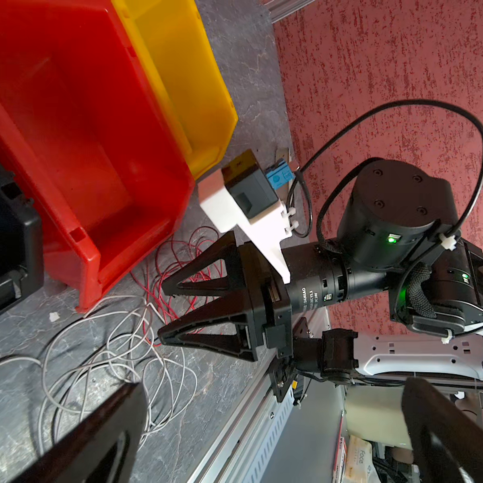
Input: What would it take, sideways and vertically, for the arm to point at the yellow bin located at [163, 24]? A rough figure will do.
Output: Roughly 122 millimetres left and 151 millimetres up.
Input: Are the gripper fingertips closer than 80 millimetres to the black cylindrical motor housing located at [402, 202]? Return a boolean.
Output: False
Input: Is the yellow bin located at [163, 24] beyond where the jaws end up after a 100 millimetres advance along their pointing direction? Return a boolean.
Output: True
